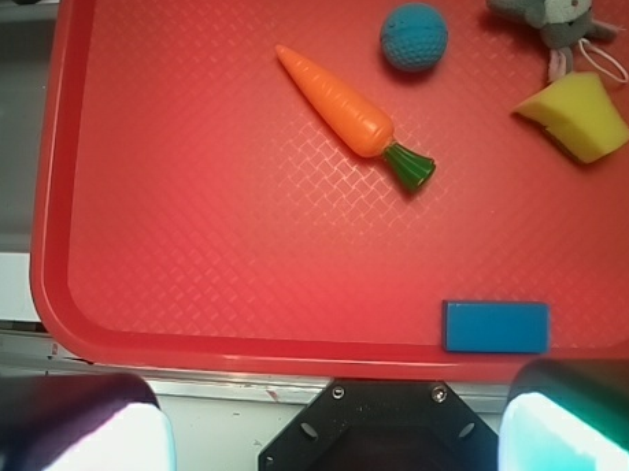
In this image, is the surface at <11, 162> over 30 in away from the camera?
[A] Yes [B] No
Answer: B
Give the depth of the surface at <402, 45> relative to the camera.
[A] 12.0 in [B] 18.9 in [C] 29.7 in
Answer: A
What's the distance to the surface at <233, 412> from the camera position?
[A] 12.4 in [B] 23.6 in
Answer: A
depth of the surface at <155, 89>
[A] 12.9 in [B] 27.1 in
Answer: A
What's the z-distance of the surface at <118, 21> from the camera?
[A] 33.5 in [B] 21.0 in [C] 13.1 in
Answer: C
